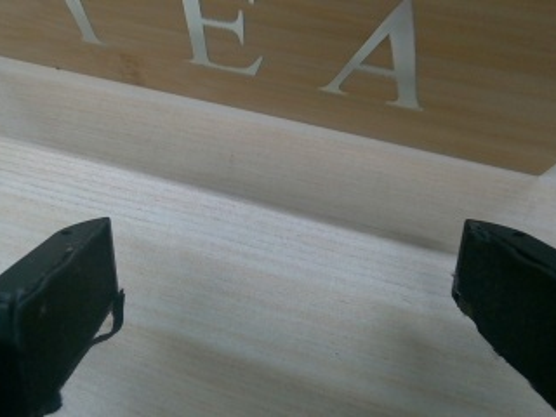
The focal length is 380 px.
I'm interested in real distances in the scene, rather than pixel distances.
Measure the straight-line distance from the spot at pixel (277, 275) to the spot at pixel (256, 334).

approx. 19 millimeters

From this vantage point, how far off is the spot at pixel (423, 54)?

approx. 108 millimeters

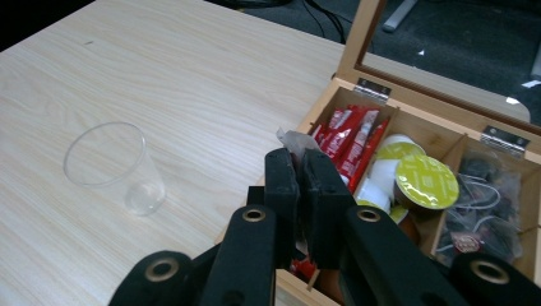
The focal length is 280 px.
Measure the straight-line distance from the spot at pixel (21, 167) to the spot at pixel (245, 47).

approx. 363 millimeters

From this vantage point, how far off is the spot at pixel (470, 267)?

approx. 57 millimeters

